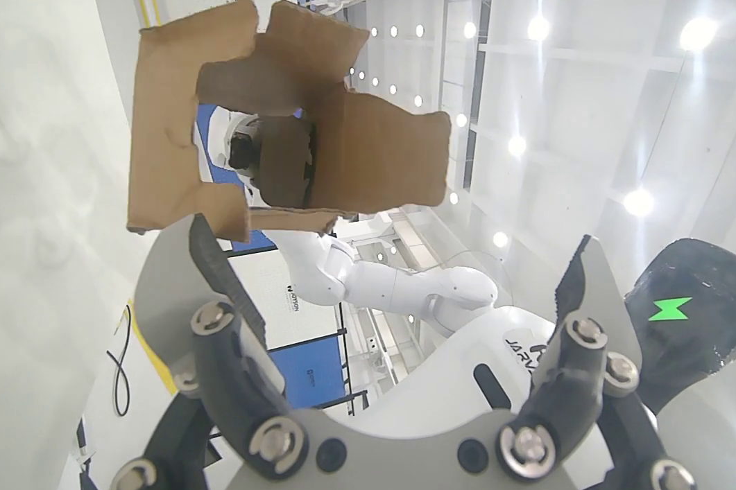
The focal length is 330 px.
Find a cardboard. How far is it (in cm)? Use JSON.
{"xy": [379, 156], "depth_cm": 14.5}
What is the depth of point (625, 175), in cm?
402.6
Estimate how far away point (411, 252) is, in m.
6.942
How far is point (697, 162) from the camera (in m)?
3.416
